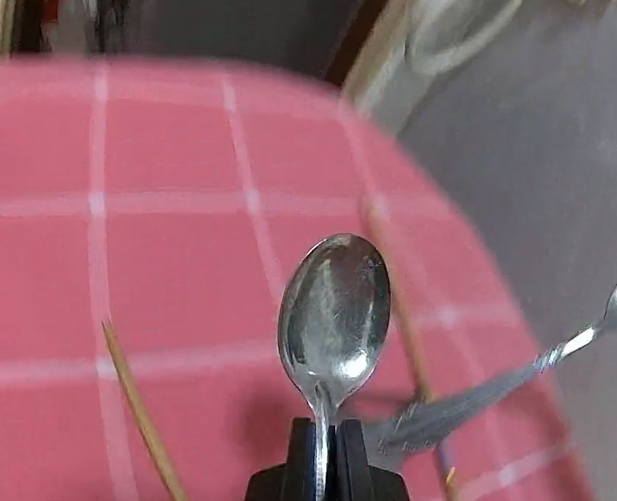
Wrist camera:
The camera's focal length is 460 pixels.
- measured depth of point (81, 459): 162 mm
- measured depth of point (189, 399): 202 mm
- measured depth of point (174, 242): 260 mm
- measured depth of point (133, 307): 224 mm
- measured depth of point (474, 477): 217 mm
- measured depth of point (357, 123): 402 mm
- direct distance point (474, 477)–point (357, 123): 306 mm
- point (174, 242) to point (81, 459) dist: 136 mm
